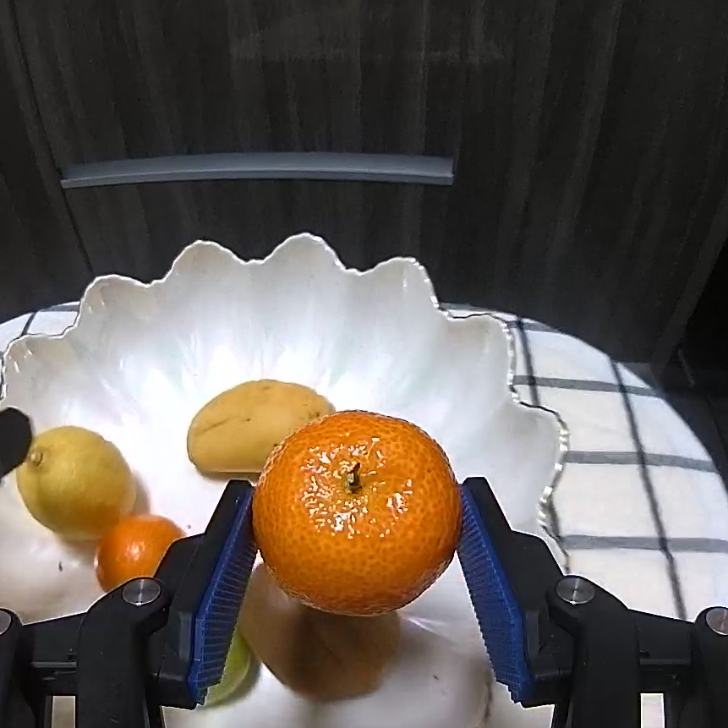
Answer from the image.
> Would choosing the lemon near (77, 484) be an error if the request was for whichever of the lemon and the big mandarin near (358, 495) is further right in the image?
yes
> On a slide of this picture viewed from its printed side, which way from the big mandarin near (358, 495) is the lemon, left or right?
left
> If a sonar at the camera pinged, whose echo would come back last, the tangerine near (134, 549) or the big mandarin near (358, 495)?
the tangerine
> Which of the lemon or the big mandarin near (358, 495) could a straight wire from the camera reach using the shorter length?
the big mandarin
